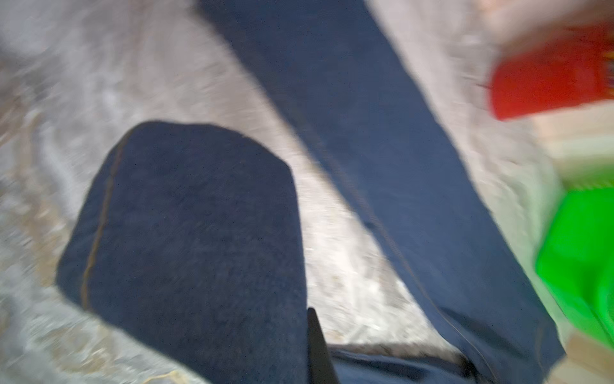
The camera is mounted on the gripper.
1. Which lies at the greater depth: the spot at (294,118) or the spot at (490,315)?
It would be the spot at (490,315).
2. The spot at (470,276) — depth (mm)?
It's roughly 365 mm from the lens.
3. What distance separates the spot at (508,76) from the camera (mm)?
Its depth is about 311 mm.
4. Distance of the spot at (294,118) relative to the spot at (470,276) (mm)?
About 385 mm, straight-line.
